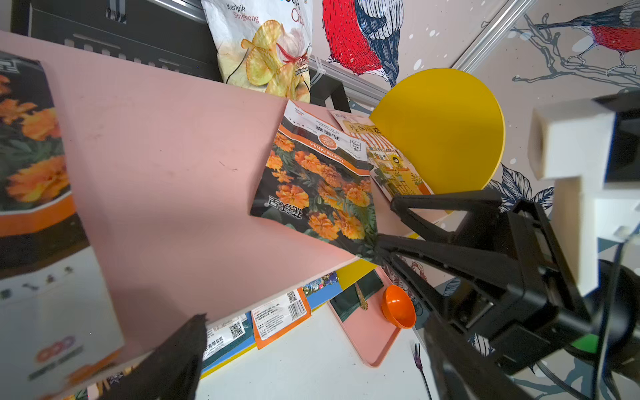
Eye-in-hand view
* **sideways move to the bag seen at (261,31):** left by 6.2 cm
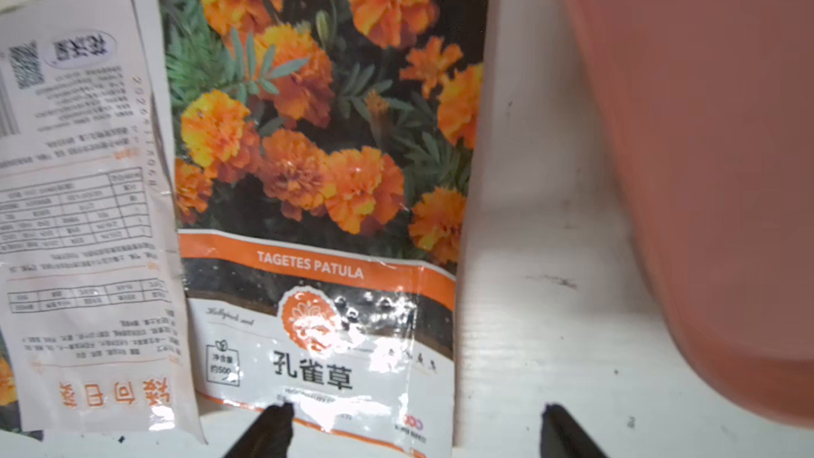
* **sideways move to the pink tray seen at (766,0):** right by 8.0 cm
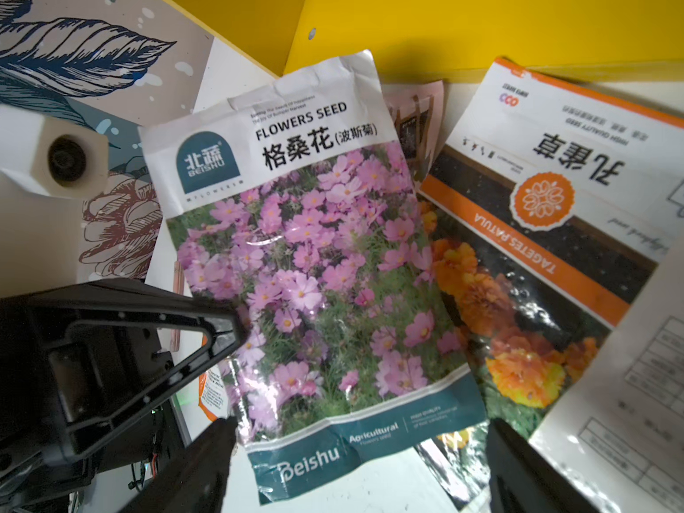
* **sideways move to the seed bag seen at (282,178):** left by 3.5 cm
